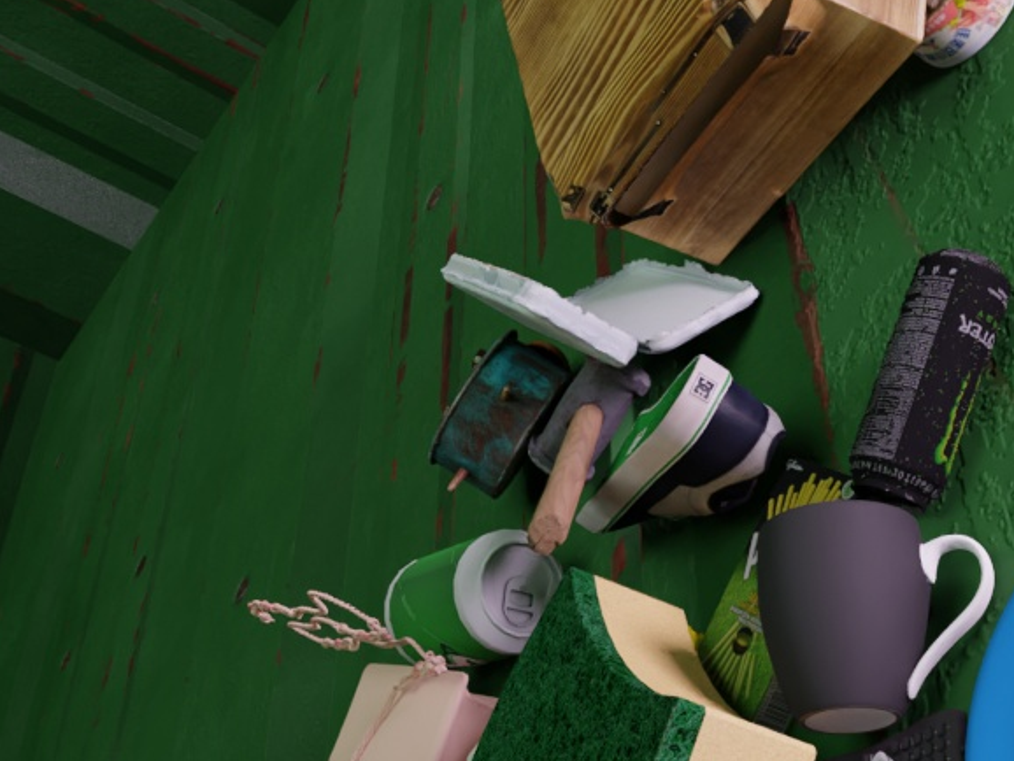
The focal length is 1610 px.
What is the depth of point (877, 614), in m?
0.75
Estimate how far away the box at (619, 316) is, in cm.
113.8
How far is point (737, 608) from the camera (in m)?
0.89
